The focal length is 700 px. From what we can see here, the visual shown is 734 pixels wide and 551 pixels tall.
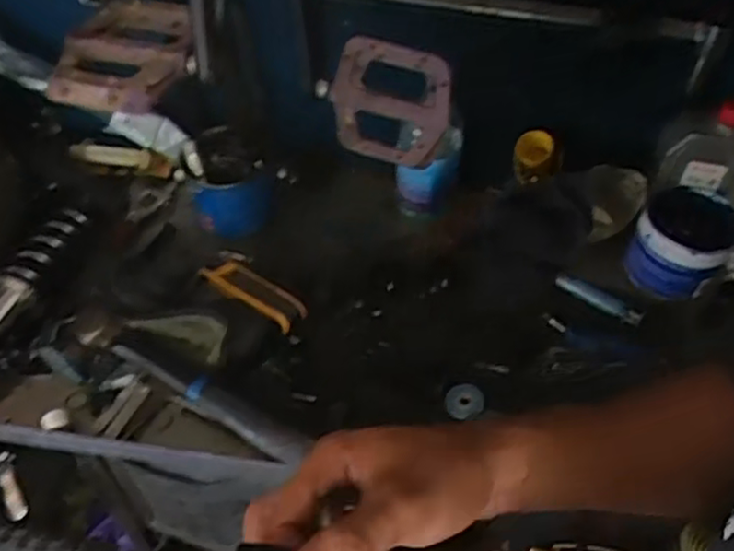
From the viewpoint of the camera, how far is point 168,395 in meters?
0.685

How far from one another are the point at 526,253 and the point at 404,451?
44.4 cm

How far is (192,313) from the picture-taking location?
2.339 ft

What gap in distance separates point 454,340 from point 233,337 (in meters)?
0.229

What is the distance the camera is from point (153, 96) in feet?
1.601

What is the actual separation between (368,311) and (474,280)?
0.395ft

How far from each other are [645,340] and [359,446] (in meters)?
0.473

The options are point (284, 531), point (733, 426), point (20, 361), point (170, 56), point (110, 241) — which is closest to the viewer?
point (284, 531)

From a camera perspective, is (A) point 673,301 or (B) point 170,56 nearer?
(B) point 170,56

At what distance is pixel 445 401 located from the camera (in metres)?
0.672

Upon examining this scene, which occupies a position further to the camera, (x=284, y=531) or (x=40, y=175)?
(x=40, y=175)

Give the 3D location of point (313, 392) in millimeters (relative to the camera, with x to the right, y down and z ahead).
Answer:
(-52, 113, 685)

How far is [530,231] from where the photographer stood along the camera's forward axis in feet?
2.399

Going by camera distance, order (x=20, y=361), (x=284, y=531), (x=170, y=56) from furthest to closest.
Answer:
(x=20, y=361), (x=170, y=56), (x=284, y=531)

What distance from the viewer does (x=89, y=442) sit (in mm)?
650

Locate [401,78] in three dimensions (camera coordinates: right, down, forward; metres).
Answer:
(0.028, -0.157, 0.560)

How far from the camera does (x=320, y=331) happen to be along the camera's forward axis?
73.5cm

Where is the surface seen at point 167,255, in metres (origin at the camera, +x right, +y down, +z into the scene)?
(-0.234, -0.023, 0.832)

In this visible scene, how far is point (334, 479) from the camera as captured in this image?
34.6cm

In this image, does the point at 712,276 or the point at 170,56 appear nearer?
the point at 170,56

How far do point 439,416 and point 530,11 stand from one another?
415mm

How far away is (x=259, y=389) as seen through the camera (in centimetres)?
67.0

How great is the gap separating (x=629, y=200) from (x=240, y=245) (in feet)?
1.472
